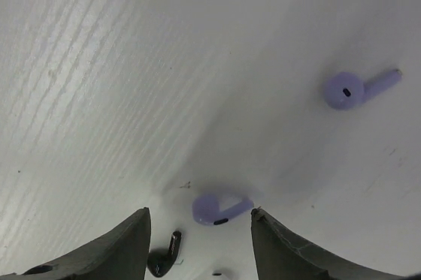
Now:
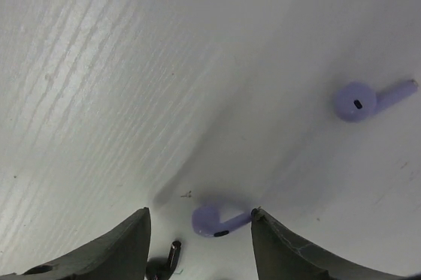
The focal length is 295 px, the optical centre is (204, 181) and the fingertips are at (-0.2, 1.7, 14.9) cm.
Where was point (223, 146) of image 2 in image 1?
[221, 137]
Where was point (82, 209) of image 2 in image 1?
[85, 201]
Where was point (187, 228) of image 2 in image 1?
[187, 217]
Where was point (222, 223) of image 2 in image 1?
[222, 211]
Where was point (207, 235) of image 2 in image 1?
[207, 223]
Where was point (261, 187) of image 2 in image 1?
[258, 176]
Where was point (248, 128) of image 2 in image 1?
[245, 119]
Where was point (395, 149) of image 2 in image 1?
[383, 135]
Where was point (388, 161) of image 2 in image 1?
[377, 147]
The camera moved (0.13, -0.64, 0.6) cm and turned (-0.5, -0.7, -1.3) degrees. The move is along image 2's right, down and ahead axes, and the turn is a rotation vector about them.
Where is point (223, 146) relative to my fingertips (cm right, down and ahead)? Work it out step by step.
Match in image 1: (221, 137)
Lens distortion: small
With the camera's turn undone = (221, 137) rotated by (0.5, 0.7, 1.3) degrees = (226, 135)
Parallax in y = 135 - 146 = -11 px
Pixels from centre = 135 - 181 = -46 px
Depth = (focal length × move down - pixels from centre × move ahead) / parallax = (295 × (-0.64) - (-46) × 0.6) / (-11) = (-188.8 - (-27.6)) / (-11) = -161.2 / (-11) = 14.7 cm
Right of the camera = (x - centre x) × depth / focal length = (223 - 204) × 14.7 / 295 = 0.9 cm
Down from the camera = (y - centre y) × depth / focal length = (146 - 181) × 14.7 / 295 = -1.7 cm
From the fingertips = (right, down, depth) - fingertips = (0.9, -1.7, 14.7) - (-0.2, 1.7, 14.9) = (1.1, -3.4, -0.2) cm
Between the fingers? no
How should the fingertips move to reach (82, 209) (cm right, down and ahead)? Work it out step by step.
Match in image 1: (85, 201)
Lens distortion: small
With the camera's turn undone = (85, 201) rotated by (0.5, 0.7, 1.3) degrees = (89, 196)
Parallax in y = 196 - 209 = -13 px
Pixels from centre = 196 - 181 = 15 px
Depth = (focal length × move down - pixels from centre × move ahead) / parallax = (295 × (-0.64) - 15 × 0.6) / (-13) = (-188.8 - 9) / (-13) = -197.8 / (-13) = 15.2 cm
Right of the camera = (x - centre x) × depth / focal length = (82 - 204) × 15.2 / 295 = -6.3 cm
Down from the camera = (y - centre y) × depth / focal length = (209 - 181) × 15.2 / 295 = 1.4 cm
From the fingertips = (right, down, depth) - fingertips = (-6.3, 1.4, 15.2) - (-0.2, 1.7, 14.9) = (-6.1, -0.3, 0.3) cm
Between the fingers? no
